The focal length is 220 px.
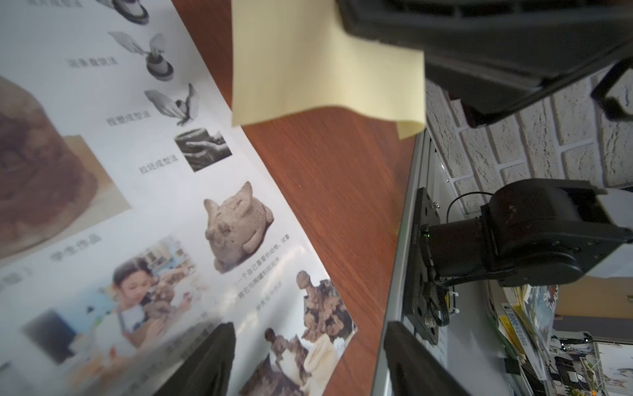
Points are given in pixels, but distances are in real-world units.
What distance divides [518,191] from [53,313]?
0.322 metres

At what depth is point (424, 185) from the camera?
0.338m

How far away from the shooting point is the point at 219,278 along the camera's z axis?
0.313 feet

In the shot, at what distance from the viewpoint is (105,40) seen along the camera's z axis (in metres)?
0.083

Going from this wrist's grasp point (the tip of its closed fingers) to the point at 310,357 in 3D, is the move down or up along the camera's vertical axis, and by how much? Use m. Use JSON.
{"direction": "down", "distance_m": 0.031}

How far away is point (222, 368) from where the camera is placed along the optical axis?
2.92 inches

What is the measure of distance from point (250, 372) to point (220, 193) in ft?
0.249

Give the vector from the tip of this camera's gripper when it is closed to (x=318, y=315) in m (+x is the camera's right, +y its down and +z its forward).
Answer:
(0.003, 0.014, 0.037)

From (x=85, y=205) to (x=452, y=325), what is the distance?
1.226 feet

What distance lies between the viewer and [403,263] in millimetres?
232

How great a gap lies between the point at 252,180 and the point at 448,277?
28.0 cm

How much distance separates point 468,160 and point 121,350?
0.580 meters

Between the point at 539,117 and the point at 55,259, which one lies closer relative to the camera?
the point at 55,259

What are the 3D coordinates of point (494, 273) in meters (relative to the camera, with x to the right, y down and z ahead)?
(0.194, 0.074, 0.236)

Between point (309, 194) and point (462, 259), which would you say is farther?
point (462, 259)

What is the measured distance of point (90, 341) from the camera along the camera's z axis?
0.215 ft

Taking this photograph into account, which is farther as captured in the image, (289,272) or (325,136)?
(325,136)

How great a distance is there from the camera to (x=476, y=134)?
0.441m

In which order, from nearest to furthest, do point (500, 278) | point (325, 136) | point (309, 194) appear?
point (309, 194) → point (325, 136) → point (500, 278)

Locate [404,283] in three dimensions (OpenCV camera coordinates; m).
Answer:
(0.090, 0.078, 0.220)

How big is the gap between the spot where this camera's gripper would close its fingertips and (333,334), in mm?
53

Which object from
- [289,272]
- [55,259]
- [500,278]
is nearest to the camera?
[55,259]

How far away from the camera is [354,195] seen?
192 mm

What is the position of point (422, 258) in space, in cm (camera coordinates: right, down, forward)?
(12.2, 6.1, 24.8)

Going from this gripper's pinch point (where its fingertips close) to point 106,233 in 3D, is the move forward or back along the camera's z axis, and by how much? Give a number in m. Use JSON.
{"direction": "back", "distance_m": 0.022}

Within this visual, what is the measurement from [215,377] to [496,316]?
1.760 ft

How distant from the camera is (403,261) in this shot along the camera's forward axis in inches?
9.17
